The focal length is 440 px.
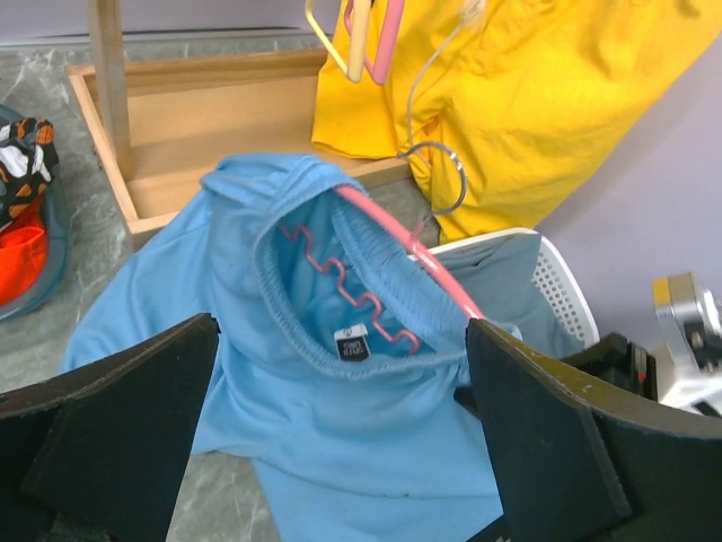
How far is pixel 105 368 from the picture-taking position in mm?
95

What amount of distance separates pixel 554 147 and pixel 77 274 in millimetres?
581

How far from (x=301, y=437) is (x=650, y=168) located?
0.644 meters

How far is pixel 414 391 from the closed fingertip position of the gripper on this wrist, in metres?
0.243

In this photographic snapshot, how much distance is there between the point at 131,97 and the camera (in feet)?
1.962

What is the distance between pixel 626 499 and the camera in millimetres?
61

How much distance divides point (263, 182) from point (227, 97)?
0.366 m

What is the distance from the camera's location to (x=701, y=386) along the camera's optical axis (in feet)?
0.806

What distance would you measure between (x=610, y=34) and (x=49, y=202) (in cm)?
60.3

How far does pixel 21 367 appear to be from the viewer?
45.0 cm

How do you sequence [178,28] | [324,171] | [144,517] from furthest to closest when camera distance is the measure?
[178,28]
[324,171]
[144,517]

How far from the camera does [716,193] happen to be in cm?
61.3

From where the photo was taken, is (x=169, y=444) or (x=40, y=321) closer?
(x=169, y=444)

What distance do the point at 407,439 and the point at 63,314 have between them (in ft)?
1.289

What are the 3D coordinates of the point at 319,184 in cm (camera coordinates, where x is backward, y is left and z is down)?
(-33.7, 3.0, -6.8)

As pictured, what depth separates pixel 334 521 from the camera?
1.425 ft

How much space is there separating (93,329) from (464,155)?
1.650 ft

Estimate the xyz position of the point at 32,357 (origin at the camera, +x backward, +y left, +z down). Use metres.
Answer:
(-0.456, 0.342, 0.087)

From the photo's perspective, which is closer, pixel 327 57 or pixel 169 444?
pixel 169 444

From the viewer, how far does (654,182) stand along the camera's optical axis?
0.672 metres

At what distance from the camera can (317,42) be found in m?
0.802

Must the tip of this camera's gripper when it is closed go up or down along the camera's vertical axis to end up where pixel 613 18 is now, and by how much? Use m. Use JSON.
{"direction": "up", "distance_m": 0.281}

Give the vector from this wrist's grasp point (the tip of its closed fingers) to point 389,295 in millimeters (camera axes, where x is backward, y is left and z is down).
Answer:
(-212, -31, 0)

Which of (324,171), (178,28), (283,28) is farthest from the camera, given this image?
(283,28)

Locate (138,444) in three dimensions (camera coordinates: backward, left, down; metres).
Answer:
(-0.097, 0.049, 0.038)

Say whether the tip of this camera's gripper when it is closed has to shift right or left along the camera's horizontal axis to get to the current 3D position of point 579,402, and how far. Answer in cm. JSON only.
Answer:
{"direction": "right", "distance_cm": 4.5}

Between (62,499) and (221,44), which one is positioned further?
(221,44)
